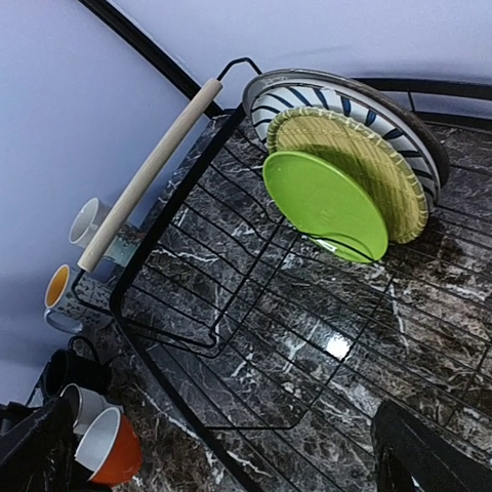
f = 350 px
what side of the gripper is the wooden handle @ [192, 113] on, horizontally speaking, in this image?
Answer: Left.
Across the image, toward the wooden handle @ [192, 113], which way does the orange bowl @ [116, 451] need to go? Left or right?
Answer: Right.
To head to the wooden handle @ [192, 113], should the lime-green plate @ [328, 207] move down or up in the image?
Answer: Up.
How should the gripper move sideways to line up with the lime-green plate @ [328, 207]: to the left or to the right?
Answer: Right.
